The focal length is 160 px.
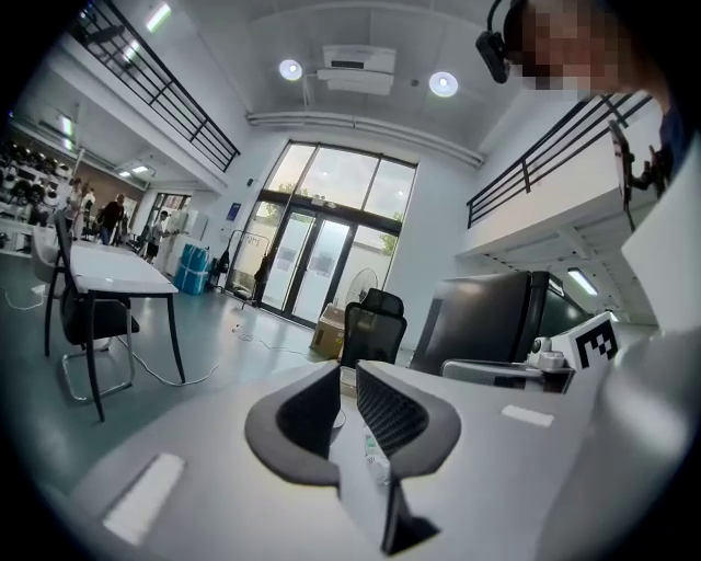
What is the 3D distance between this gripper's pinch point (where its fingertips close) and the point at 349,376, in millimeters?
538

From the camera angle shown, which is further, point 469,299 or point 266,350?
point 266,350

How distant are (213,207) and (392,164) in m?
4.65

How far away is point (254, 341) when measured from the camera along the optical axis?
1.96 m

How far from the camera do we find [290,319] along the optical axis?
333.8 cm

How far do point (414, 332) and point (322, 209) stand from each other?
314.0 cm

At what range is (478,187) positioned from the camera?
9.367 feet

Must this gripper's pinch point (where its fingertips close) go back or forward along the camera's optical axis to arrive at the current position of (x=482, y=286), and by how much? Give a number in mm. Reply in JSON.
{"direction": "forward", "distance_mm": 219}

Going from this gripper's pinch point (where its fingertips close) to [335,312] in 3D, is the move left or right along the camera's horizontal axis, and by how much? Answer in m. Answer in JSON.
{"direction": "left", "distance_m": 0.258}

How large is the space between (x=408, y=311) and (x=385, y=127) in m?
4.11

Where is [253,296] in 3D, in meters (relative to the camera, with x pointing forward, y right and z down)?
(3.290, -2.101, 0.377)

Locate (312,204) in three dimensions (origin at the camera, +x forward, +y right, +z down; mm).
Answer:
(3438, -829, -1668)

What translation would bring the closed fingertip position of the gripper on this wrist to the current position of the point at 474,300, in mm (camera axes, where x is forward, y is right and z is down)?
(230, 292, -1)

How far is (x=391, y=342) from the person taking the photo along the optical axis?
117.9 centimetres

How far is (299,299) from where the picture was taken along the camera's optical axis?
336.5 centimetres

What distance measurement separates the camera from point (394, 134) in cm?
299.9

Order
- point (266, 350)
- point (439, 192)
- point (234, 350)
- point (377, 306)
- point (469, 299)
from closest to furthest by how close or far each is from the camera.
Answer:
point (469, 299) → point (377, 306) → point (234, 350) → point (266, 350) → point (439, 192)

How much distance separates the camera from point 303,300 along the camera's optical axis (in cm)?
335.8

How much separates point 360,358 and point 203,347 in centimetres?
166.2

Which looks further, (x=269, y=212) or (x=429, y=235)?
(x=269, y=212)

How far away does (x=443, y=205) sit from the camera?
9.988 feet

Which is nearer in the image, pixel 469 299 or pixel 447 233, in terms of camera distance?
pixel 469 299

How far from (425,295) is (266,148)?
17.166ft

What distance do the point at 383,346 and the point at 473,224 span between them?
10.537 ft

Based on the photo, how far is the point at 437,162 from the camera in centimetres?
314.5

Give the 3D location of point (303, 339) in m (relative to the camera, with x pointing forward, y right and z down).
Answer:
(2.667, -0.785, 1.026)

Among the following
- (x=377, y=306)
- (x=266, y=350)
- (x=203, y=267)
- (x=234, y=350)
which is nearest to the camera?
(x=377, y=306)
